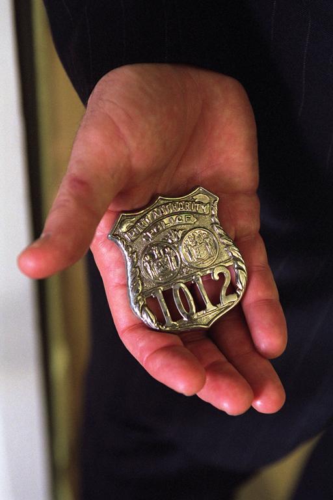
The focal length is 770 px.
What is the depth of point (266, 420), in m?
0.442
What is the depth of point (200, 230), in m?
0.362
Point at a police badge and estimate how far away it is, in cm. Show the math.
Location: (179, 262)
Endpoints: (160, 196), (198, 328)
Span in the image = √((198 - 160)² + (328 - 196)²) = 137 px
Actual span ≈ 6.3 cm
Distance from the camera = focal length × actual span / span in the image = 770 × 6.3 / 137 = 35.4 cm
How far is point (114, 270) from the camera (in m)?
0.355
